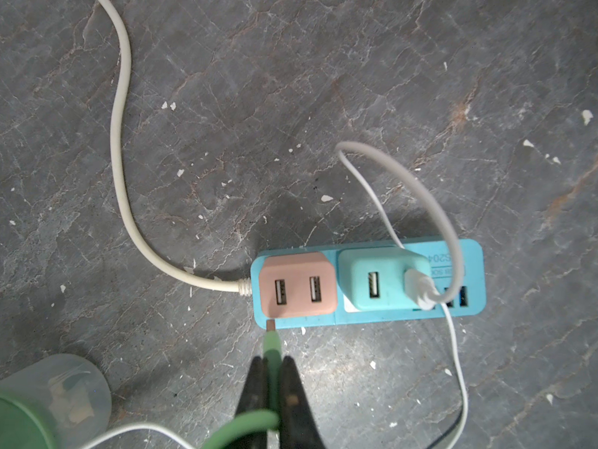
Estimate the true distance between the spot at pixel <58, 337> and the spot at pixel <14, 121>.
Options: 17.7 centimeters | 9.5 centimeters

17.7 centimeters

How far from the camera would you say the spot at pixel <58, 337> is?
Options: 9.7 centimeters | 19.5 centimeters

19.5 centimeters

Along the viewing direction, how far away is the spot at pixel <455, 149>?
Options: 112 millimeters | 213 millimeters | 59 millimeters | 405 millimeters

213 millimeters

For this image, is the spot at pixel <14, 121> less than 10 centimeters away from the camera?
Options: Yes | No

No

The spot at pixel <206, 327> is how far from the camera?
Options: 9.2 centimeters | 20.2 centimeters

20.2 centimeters

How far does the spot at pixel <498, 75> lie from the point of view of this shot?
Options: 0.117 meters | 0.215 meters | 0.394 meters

0.215 meters

